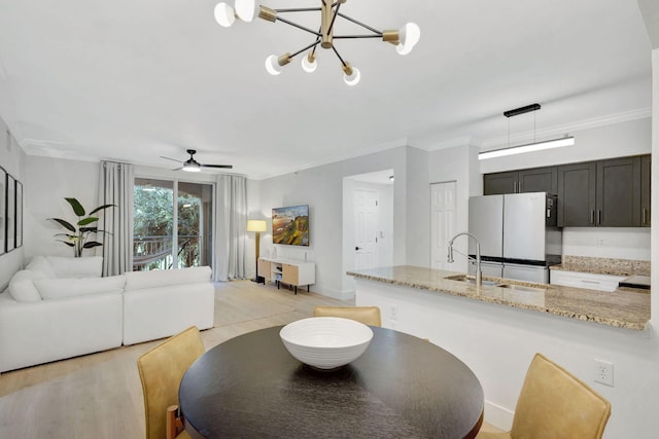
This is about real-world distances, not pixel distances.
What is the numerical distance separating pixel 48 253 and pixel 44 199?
948 millimetres

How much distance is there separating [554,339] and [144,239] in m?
7.15

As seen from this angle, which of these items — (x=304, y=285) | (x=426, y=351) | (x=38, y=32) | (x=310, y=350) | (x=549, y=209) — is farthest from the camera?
(x=304, y=285)

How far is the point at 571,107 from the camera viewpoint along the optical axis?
3271mm

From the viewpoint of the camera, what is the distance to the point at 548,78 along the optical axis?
265 cm

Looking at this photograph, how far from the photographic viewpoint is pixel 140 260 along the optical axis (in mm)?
6672

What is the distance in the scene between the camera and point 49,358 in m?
3.04

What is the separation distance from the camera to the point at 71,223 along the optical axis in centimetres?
582

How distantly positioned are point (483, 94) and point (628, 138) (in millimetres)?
1916

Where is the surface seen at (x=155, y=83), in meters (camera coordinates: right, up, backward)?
(-1.54, 1.21, -2.79)

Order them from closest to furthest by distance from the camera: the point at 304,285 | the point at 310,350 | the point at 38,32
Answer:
the point at 310,350
the point at 38,32
the point at 304,285

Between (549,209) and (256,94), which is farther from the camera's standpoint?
(549,209)

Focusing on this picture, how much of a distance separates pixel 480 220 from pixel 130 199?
6354mm

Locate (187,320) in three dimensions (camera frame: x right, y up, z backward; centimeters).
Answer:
(-171, -122, -380)

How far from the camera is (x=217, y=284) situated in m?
6.98

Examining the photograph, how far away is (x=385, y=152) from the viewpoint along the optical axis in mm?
4793

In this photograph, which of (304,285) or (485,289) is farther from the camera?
(304,285)

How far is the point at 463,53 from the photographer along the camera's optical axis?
2293mm

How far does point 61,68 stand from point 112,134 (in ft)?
6.77

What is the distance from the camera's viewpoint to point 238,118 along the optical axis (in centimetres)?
372

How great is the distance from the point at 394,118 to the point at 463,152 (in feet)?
4.68

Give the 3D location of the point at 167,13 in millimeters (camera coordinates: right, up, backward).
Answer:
(-964, 1224, -1870)

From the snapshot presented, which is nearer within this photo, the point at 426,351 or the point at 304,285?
the point at 426,351
